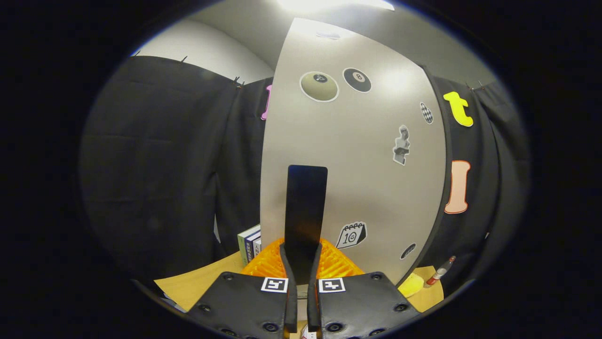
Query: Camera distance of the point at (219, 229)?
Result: It's 37.1 inches away.
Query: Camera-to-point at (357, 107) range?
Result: Looks like 6.5 inches.
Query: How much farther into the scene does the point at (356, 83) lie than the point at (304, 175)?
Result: The gap is 1.2 inches.
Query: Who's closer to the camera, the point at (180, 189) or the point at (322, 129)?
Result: I'd say the point at (322, 129).
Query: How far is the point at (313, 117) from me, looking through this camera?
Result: I'd say 6.0 inches.
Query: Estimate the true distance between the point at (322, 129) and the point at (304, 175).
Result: Straight line: 2.6 inches.
